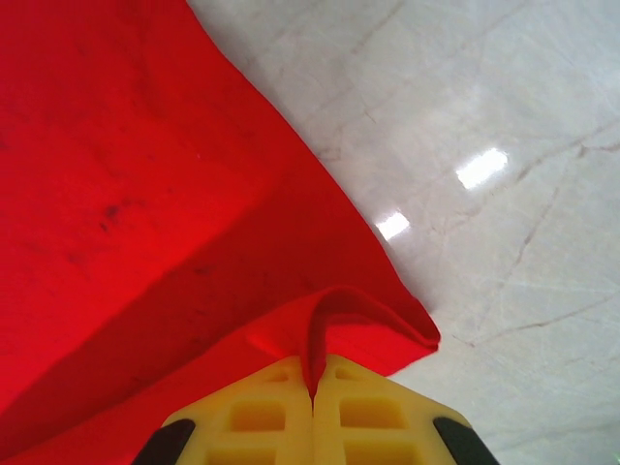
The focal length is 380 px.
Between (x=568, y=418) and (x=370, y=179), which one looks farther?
(x=568, y=418)

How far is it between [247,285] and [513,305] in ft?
0.34

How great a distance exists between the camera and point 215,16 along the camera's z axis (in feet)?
0.34

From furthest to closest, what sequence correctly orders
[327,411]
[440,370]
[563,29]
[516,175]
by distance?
[440,370]
[516,175]
[563,29]
[327,411]

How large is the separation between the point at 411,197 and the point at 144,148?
8.9cm

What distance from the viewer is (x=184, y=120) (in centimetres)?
11.8

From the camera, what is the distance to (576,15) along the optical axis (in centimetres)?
10.1

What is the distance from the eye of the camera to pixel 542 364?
16.3cm

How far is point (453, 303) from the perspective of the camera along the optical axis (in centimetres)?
14.8

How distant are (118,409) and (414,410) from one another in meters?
0.16

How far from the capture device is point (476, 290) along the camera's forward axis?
0.14 m

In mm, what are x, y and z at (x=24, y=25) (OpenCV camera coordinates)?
(-77, -57, 103)

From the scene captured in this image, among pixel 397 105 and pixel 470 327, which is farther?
pixel 470 327

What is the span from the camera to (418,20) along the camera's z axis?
0.10 meters

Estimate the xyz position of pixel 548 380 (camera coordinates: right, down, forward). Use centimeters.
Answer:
(10.8, 6.5, 16.7)

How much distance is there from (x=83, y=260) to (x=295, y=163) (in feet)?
0.29

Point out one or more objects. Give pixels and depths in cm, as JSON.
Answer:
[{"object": "red t-shirt", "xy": [146, 194], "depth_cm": 12.9}]

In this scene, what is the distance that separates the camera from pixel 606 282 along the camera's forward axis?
0.14 m
